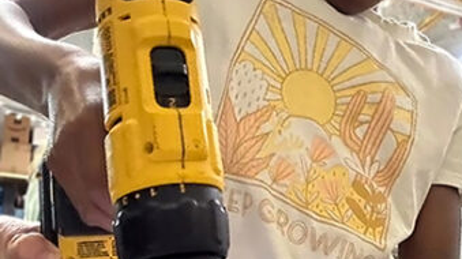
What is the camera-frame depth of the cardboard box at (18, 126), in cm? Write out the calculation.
Edge pixels: (1, 128), (32, 128)
Physical size parallel to the image plane: about 19.8 cm
Apparent size = 32 - 1 = 31 px
Focal length: about 790 px
Depth = focal length * physical size / apparent size = 790 * 19.8 / 31 = 504.6 cm
